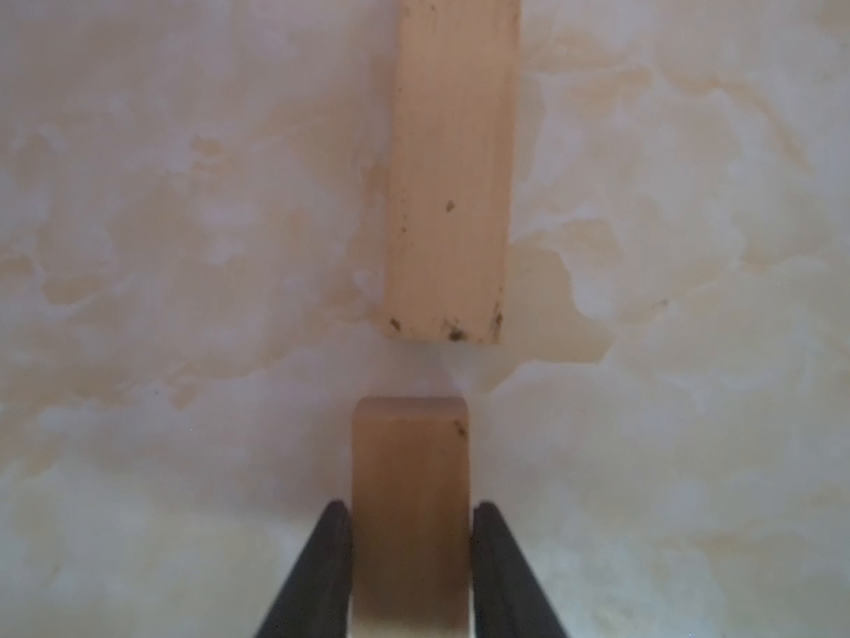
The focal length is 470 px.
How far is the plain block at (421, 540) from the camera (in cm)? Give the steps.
Actual span ≈ 2.1 cm
Endpoints: (353, 540), (468, 540)
Apparent span = 468 − 353 = 115 px
Depth = focal length × actual span ÷ apparent span = 470 × 2.1 ÷ 115 = 8.6 cm
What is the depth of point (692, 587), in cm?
10.5
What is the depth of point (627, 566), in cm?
10.6
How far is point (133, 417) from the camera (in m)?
0.11
